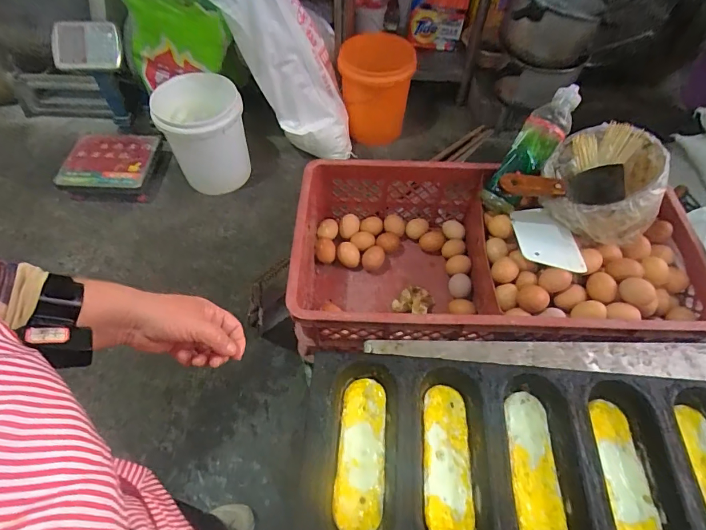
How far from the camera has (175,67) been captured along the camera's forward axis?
4.920 ft

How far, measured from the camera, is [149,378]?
50.26 inches

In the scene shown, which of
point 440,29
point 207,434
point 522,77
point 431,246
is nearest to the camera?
point 431,246

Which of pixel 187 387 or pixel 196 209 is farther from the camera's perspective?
pixel 196 209

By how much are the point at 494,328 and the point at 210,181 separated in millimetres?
1446

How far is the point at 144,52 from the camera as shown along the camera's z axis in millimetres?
1445

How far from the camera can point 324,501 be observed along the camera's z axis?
16.62 inches

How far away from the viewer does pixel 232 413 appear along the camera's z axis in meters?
1.245

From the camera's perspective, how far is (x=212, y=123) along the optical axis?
1413mm

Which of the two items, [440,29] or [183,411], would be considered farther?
[440,29]

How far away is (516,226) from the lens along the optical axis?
71.2 centimetres

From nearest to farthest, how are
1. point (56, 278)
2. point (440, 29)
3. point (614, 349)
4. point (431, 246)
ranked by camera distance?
point (56, 278)
point (614, 349)
point (431, 246)
point (440, 29)

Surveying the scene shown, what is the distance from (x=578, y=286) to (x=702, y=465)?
27.7 centimetres

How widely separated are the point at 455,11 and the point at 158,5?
160.8 cm

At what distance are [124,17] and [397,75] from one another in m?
0.995

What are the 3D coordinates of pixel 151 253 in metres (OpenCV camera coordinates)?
(-0.752, -0.044, 1.551)

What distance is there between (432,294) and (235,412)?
0.769 meters

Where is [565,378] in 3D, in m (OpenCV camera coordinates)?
(0.247, 0.133, 0.484)

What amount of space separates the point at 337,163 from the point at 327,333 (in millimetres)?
320

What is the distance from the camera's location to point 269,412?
1243mm

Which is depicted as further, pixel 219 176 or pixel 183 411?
pixel 219 176

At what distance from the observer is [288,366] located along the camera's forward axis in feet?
4.370

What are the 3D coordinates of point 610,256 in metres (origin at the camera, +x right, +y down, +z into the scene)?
(0.420, -0.014, 0.677)
